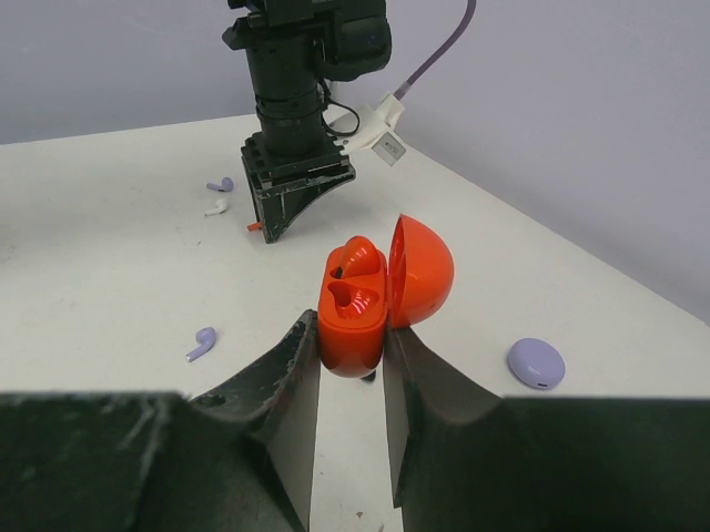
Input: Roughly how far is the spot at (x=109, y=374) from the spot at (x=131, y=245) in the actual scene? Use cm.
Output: Close to 15.7 centimetres.
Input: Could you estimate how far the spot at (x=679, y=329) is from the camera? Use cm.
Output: 48.0 centimetres, roughly.
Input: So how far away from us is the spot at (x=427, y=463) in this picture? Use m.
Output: About 0.062 metres.
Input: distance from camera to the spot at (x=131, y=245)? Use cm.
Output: Roughly 42.9 centimetres from the viewpoint.
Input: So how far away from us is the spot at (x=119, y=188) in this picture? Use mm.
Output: The camera is 499 millimetres from the spot at (x=119, y=188).
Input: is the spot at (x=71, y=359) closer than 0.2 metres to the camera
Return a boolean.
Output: false
